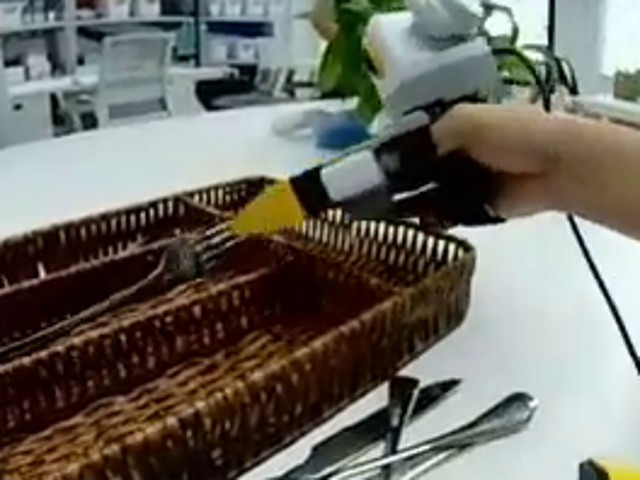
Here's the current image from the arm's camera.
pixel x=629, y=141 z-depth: 251 millimetres
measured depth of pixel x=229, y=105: 1746 millimetres
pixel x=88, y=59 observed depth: 3699 millimetres
